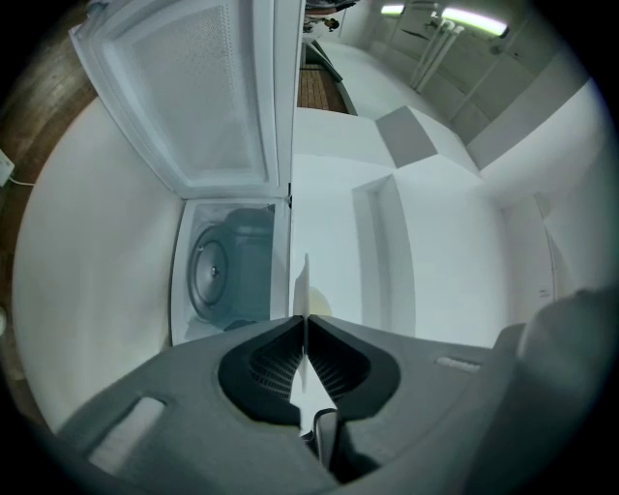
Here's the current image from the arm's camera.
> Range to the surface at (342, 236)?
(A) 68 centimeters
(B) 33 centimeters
(A) 68 centimeters
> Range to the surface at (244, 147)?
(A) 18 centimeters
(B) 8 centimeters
(A) 18 centimeters
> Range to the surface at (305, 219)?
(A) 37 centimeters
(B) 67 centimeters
(B) 67 centimeters
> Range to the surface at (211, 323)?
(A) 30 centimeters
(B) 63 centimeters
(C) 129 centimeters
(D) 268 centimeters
(A) 30 centimeters
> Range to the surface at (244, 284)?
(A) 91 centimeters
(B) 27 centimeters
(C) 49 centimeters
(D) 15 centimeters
(C) 49 centimeters
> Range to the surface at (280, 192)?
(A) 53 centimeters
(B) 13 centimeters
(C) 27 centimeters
(C) 27 centimeters
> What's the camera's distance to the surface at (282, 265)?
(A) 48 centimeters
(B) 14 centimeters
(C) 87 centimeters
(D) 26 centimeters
(D) 26 centimeters
